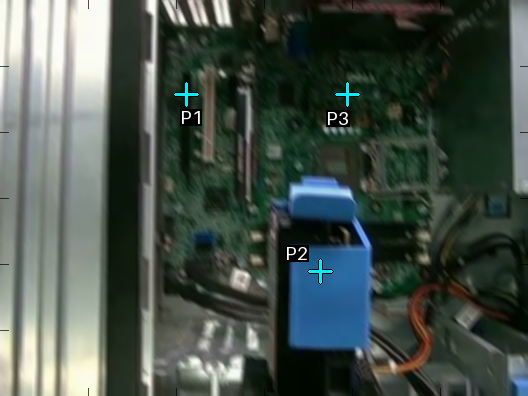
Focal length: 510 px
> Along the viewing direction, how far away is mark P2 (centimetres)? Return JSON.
{"value_cm": 12.2}
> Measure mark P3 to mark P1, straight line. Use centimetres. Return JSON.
{"value_cm": 14.7}
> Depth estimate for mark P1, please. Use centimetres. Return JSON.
{"value_cm": 45.3}
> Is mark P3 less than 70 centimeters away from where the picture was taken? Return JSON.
{"value": true}
